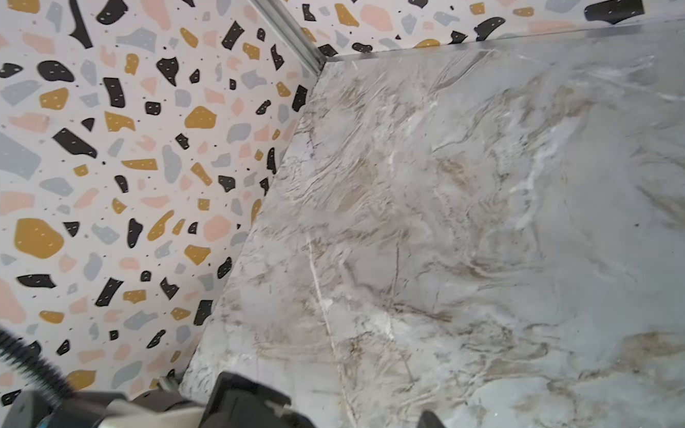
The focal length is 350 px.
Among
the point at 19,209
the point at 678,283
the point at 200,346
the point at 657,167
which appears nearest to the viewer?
the point at 678,283

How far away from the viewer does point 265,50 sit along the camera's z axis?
0.731 meters

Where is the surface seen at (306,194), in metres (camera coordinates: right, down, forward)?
(-0.070, -0.033, 0.647)

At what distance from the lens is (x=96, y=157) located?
547mm

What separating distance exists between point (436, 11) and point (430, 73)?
0.280 feet

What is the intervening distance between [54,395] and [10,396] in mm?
564

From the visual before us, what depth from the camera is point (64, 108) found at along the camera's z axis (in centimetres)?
50.6

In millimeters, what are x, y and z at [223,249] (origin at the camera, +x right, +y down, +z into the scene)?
(-265, 74, 742)

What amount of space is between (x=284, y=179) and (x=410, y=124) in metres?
0.272

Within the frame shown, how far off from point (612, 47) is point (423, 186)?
26.2cm

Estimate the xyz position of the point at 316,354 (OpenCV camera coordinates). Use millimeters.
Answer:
(-41, 197, 503)

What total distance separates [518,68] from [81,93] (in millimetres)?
645

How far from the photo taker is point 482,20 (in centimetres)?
54.9

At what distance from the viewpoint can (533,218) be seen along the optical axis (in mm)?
413

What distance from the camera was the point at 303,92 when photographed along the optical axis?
2.705 ft

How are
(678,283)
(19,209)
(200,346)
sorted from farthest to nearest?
(200,346) > (19,209) > (678,283)

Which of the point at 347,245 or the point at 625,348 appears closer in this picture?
the point at 625,348

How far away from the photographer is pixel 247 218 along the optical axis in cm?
77.4

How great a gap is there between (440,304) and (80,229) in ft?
1.881

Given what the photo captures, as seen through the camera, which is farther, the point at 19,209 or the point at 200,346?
the point at 200,346

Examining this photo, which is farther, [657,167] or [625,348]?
[657,167]

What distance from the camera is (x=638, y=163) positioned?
380 millimetres

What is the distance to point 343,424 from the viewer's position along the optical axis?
439 millimetres
